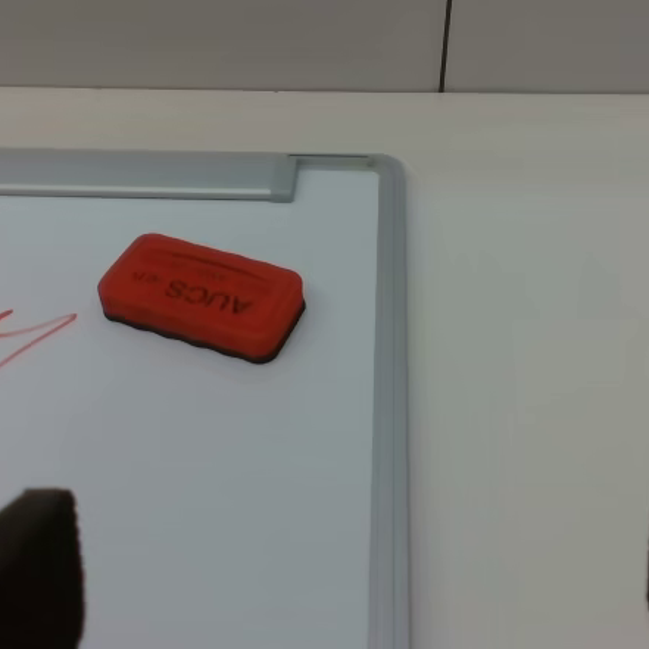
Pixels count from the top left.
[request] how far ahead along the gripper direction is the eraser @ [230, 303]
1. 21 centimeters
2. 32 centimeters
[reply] 2. 32 centimeters
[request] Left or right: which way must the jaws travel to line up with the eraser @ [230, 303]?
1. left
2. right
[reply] 1. left
